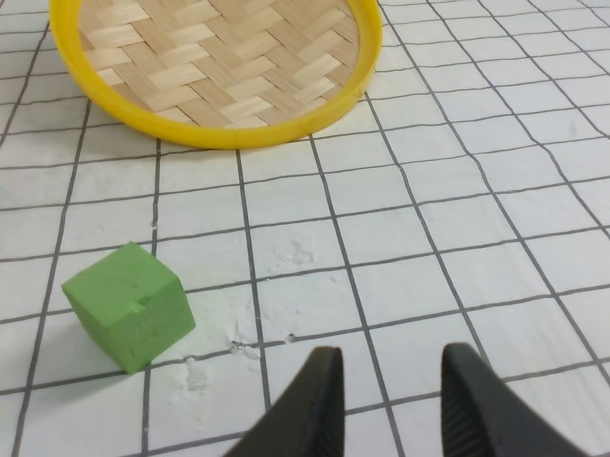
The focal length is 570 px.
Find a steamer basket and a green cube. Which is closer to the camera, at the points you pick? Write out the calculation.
Steamer basket: at (220, 73), depth ≈ 40.4 cm
Green cube: at (124, 294), depth ≈ 23.2 cm
Compare the depths: 23.2 < 40.4
Answer: green cube
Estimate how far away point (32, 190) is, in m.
0.333
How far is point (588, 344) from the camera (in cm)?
26.1
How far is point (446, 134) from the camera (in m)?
0.384
